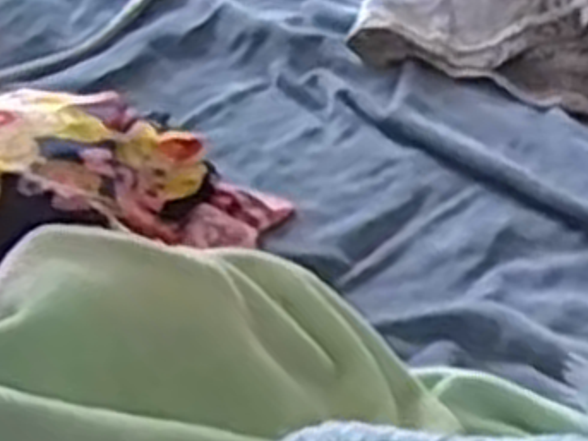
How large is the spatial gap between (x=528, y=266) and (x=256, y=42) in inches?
10.66

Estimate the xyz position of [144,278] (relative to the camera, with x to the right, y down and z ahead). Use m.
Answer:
(-0.039, 0.015, 0.351)

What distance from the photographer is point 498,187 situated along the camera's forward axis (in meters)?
0.619

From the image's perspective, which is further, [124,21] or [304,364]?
[124,21]

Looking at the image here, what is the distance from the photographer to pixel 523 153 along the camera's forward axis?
64.3 cm

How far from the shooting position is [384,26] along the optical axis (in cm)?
73.3

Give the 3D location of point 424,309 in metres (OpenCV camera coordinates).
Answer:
(0.053, 0.036, 0.535)

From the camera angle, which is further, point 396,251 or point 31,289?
point 396,251

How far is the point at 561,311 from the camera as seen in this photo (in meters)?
0.523

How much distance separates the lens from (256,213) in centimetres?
61.3

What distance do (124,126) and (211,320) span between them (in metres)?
0.264

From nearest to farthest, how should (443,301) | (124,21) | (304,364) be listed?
1. (304,364)
2. (443,301)
3. (124,21)

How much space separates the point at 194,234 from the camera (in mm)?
587

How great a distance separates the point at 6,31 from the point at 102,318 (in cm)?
50.8

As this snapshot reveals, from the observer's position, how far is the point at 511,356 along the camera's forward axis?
1.654 ft

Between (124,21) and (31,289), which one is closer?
(31,289)

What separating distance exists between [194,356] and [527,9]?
420mm

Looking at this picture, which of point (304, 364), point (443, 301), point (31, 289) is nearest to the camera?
point (31, 289)

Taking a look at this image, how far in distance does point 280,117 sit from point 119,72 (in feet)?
0.345

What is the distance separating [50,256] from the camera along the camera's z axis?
344mm

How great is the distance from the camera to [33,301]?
33.0 cm

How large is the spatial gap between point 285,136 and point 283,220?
0.273 ft

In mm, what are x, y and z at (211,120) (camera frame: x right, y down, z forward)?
(-44, -53, 709)
